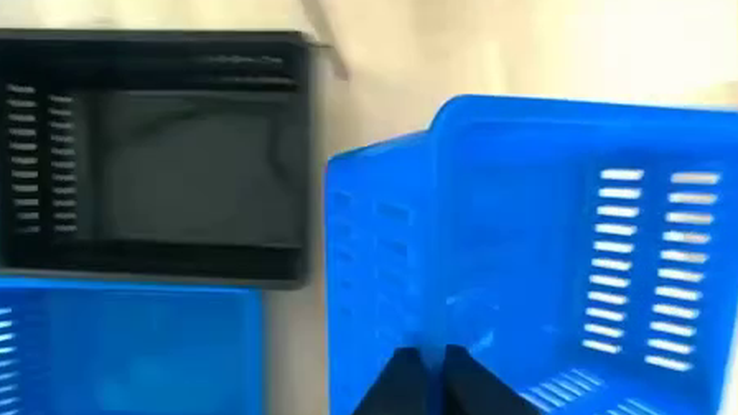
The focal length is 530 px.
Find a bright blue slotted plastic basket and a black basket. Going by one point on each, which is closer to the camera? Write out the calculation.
Bright blue slotted plastic basket: pixel (541, 226), depth ≈ 20.6 cm
Black basket: pixel (154, 121), depth ≈ 30.9 cm
Compare the depths: 20.6 < 30.9
Closer: bright blue slotted plastic basket
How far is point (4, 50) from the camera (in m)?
0.25
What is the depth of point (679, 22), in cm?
31.1
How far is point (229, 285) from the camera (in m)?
0.25
